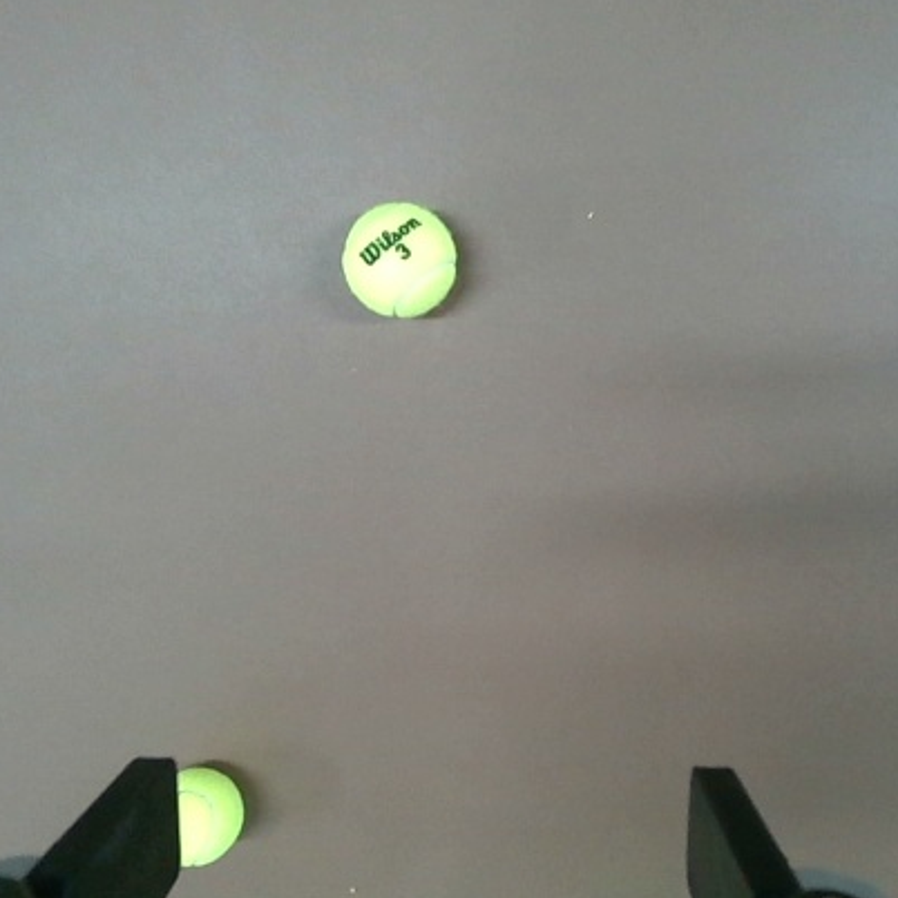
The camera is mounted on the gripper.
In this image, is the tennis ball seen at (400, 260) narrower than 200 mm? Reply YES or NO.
YES

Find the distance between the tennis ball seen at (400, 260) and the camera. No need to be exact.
501 mm

